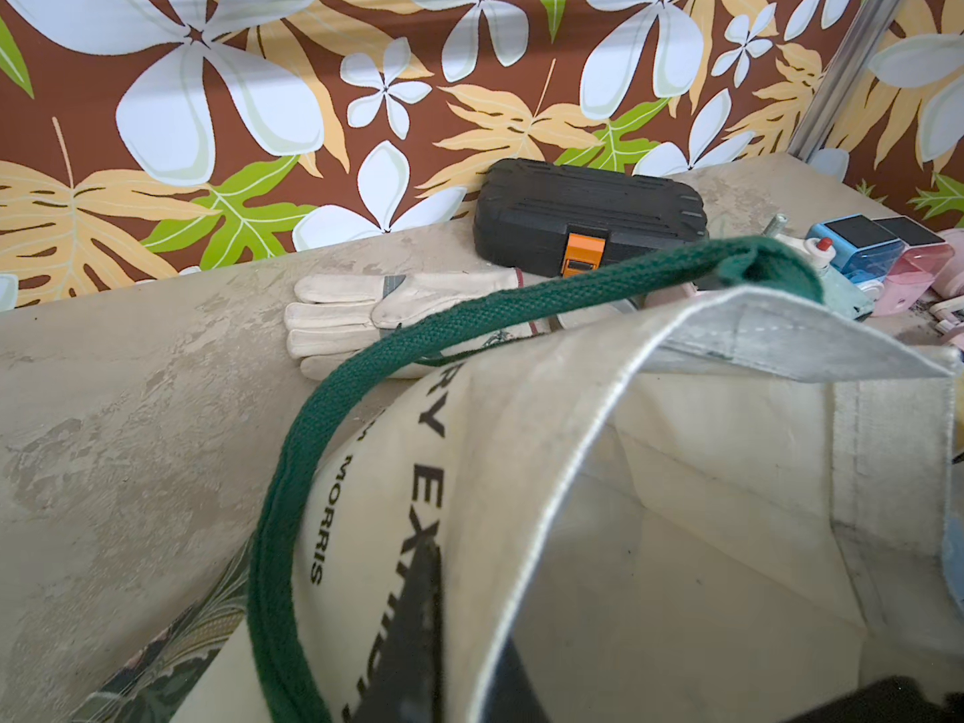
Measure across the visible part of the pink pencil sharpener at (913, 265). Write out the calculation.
Physical size ~ 7.7 cm
Edges: (913, 303), (914, 221)
Size in the image = sqrt((914 - 913)**2 + (303 - 221)**2) = 82 px
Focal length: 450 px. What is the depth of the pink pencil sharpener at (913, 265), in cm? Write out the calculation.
Depth = focal length * physical size / size in the image = 450 * 7.7 / 82 = 42.3 cm
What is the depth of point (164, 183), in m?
0.452
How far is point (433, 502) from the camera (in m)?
0.099
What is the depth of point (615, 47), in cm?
53.8
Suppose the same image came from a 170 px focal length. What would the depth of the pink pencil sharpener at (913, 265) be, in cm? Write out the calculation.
Depth = focal length * physical size / size in the image = 170 * 7.7 / 82 = 16.0 cm
